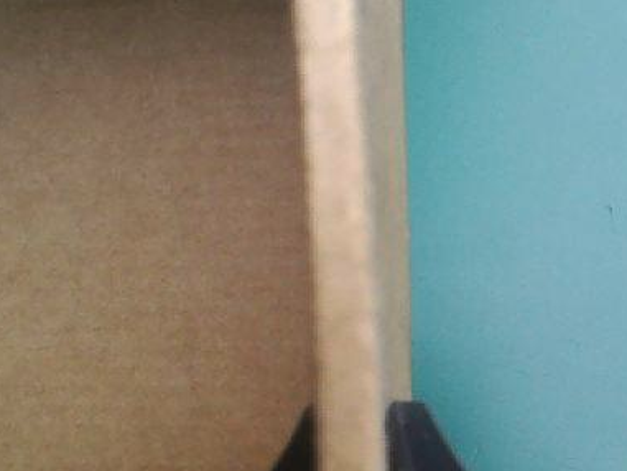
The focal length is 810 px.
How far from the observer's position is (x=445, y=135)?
15.74 inches

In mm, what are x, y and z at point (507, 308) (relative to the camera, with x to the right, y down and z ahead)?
(87, 33, 358)

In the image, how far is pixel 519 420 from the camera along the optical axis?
337mm

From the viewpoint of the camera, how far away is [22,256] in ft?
0.511

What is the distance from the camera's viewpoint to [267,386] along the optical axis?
154 mm

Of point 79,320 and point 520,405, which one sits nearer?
point 79,320

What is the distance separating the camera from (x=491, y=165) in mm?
388

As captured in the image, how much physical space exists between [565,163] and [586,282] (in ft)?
0.197

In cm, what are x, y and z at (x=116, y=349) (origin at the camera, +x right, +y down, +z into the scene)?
(-3.7, 2.2, 15.5)

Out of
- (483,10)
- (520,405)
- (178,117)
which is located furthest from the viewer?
(483,10)

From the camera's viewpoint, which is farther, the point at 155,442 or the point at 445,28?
the point at 445,28

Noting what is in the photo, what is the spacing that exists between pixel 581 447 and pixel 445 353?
68 mm

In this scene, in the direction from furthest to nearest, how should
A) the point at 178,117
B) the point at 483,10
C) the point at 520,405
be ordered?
the point at 483,10 > the point at 520,405 > the point at 178,117

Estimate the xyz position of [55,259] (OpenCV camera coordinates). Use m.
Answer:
(-0.048, 0.004, 0.155)

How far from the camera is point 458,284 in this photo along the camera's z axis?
368mm

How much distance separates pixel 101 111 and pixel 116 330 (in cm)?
4.1

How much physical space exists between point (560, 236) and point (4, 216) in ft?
0.889

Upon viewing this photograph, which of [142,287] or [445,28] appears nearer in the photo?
[142,287]

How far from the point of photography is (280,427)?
15.6 cm

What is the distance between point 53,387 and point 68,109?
5.2 centimetres

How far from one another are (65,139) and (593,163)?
28.5 centimetres

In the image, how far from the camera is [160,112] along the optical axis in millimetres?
153

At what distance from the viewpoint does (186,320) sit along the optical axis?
15.4 centimetres
